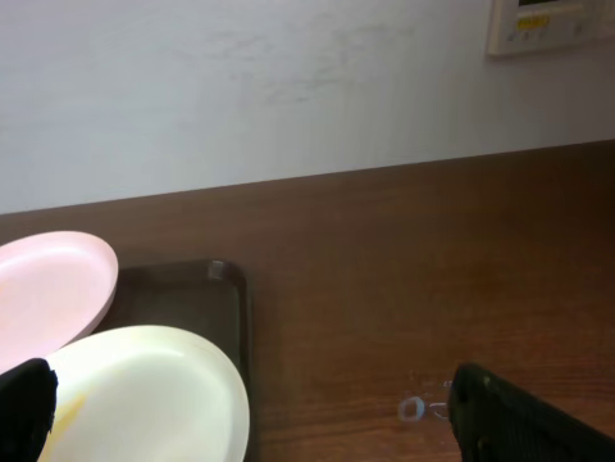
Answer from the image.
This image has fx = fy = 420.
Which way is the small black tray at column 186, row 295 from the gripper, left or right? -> left
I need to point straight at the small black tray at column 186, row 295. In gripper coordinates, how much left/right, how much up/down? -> 6.3 cm left, then 15.4 cm down
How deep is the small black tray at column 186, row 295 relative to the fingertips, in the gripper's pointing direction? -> 26.8 cm
